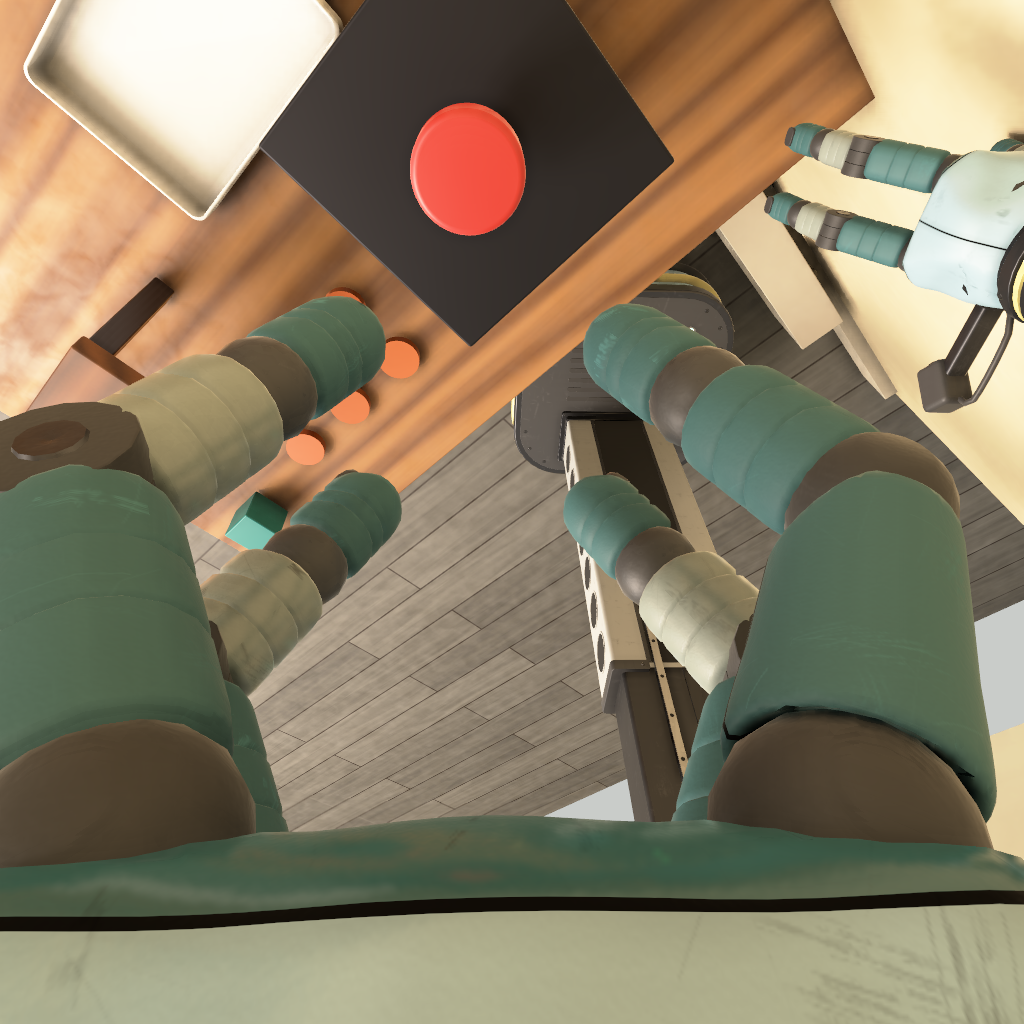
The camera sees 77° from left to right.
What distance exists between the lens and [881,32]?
454 mm

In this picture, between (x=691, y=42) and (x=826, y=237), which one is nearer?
(x=826, y=237)

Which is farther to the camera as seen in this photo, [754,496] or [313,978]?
[754,496]

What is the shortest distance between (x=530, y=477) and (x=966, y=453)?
99.5cm

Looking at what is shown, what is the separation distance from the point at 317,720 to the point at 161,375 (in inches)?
105.79

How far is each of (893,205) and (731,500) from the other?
4.145ft

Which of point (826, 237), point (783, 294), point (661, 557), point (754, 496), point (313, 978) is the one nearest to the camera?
point (313, 978)

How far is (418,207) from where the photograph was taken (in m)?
0.365

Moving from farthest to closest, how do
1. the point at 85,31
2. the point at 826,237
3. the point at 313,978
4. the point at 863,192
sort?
the point at 863,192 → the point at 85,31 → the point at 826,237 → the point at 313,978

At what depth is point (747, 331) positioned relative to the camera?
5.067ft

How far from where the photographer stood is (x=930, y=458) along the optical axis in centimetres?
7.5

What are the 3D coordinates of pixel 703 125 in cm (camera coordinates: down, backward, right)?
(-32.6, -54.5, 16.2)

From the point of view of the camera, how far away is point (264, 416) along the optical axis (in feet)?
0.288

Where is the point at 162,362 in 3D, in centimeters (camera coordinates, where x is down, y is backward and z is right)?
(-15.4, -66.7, -36.1)

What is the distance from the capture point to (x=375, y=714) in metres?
2.521

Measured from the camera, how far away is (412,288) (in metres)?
0.395

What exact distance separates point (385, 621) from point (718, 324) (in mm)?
1431

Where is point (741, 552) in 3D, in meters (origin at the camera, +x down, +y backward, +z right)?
(0.126, -2.018, 0.716)

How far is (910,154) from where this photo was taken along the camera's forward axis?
32.0 cm

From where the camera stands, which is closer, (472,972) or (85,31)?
(472,972)

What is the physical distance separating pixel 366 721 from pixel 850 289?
7.189ft

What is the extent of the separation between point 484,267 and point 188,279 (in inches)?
14.79

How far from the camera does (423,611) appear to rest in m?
2.146
